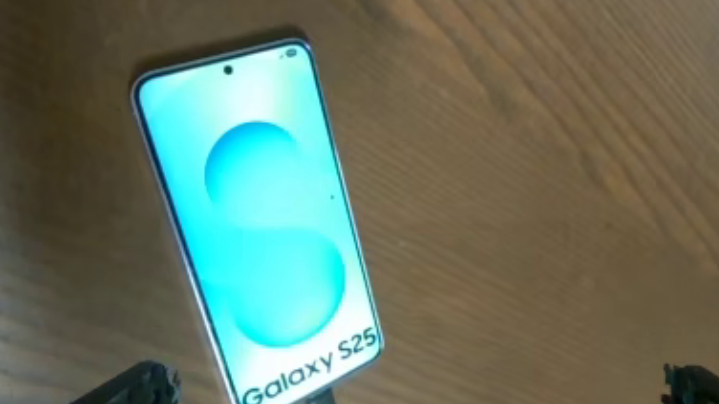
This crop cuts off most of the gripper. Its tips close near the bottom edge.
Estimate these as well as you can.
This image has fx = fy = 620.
What distance lies between the phone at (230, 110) and the tips of the gripper in millimeters? No need to be exact.
That's about 161 millimeters.

